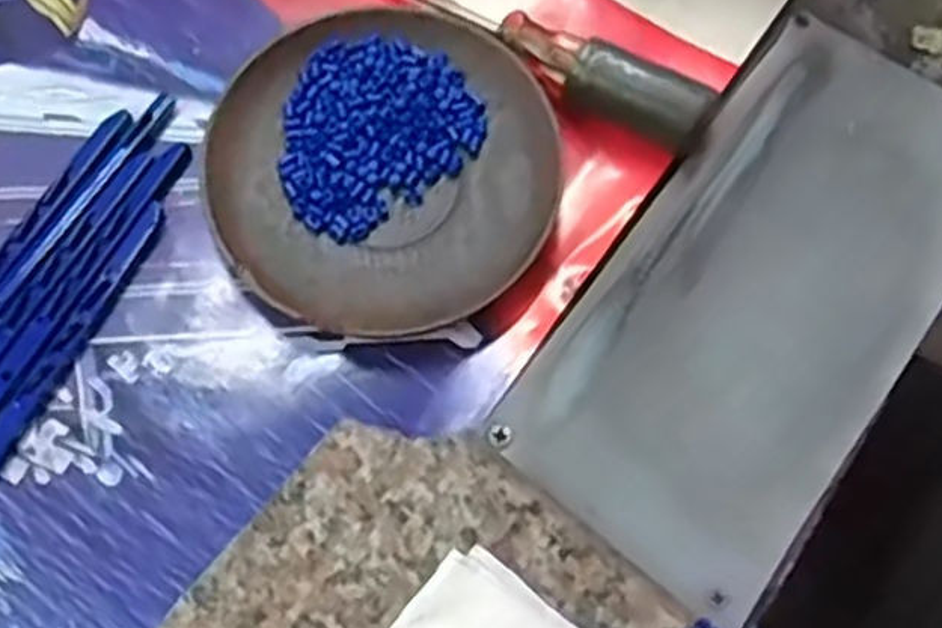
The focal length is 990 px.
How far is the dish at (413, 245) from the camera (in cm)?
32.9
